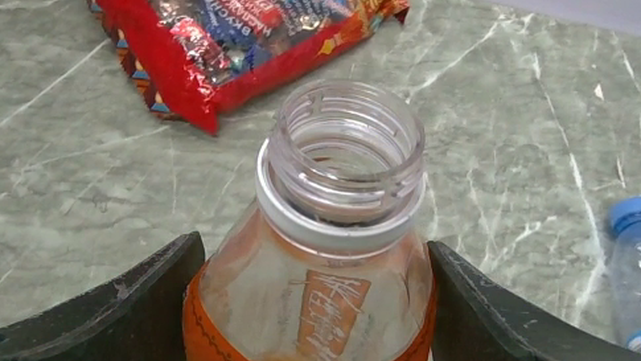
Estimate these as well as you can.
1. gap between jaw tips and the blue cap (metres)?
roughly 0.288 meters
